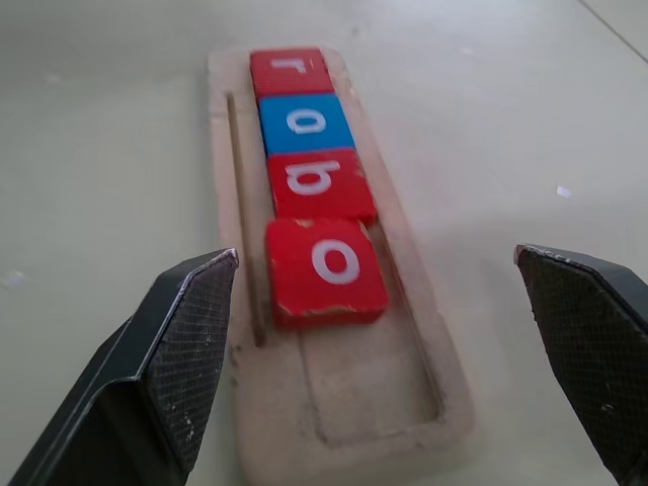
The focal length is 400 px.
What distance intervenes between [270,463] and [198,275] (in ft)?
0.158

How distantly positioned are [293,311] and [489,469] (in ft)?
0.201

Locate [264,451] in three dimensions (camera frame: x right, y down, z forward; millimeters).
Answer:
(-13, 49, 93)

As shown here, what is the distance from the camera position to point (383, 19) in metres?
0.211

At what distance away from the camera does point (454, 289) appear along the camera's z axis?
125 mm

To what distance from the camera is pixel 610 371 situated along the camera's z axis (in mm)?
68

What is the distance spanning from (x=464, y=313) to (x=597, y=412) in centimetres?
5.0

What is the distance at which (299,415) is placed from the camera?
0.099m

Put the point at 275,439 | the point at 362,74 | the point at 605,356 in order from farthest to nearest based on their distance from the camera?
the point at 362,74, the point at 275,439, the point at 605,356

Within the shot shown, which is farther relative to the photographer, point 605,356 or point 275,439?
point 275,439

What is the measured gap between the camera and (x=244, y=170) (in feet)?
0.458

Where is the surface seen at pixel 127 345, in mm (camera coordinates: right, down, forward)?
(-29, 16, 61)

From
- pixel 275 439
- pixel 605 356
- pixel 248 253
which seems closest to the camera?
pixel 605 356

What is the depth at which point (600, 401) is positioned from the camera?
7.1 cm

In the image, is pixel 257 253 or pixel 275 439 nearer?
pixel 275 439

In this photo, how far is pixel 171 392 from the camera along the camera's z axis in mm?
63

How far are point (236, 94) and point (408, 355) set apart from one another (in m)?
0.118

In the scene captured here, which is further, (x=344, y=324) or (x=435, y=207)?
(x=435, y=207)

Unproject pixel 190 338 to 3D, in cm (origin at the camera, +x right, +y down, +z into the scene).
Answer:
(-2.3, 1.7, 7.2)

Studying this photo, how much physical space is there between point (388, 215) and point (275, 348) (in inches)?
2.30

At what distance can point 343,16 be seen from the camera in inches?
8.22

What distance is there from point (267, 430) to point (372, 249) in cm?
5.5

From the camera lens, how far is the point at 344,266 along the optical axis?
0.362 feet
